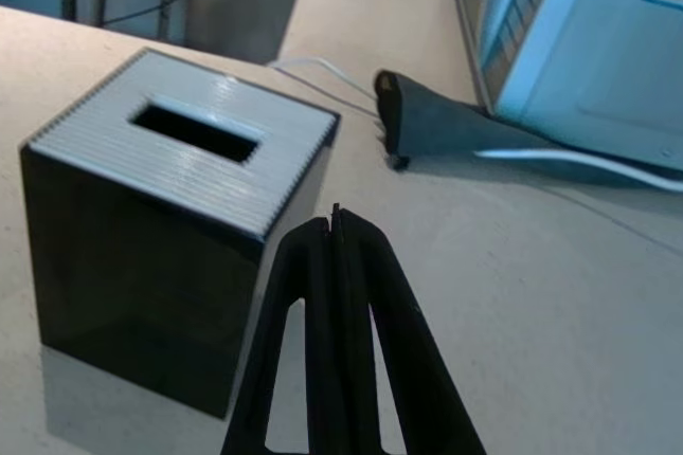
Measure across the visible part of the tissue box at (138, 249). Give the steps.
Physical size: about 18.9 cm
Endpoints: (93, 364), (211, 70)
Size in pixels = sqrt((211 - 93)^2 + (364 - 70)^2) = 317 px
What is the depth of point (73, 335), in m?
0.41
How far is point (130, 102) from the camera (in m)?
0.37
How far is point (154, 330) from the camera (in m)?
0.38
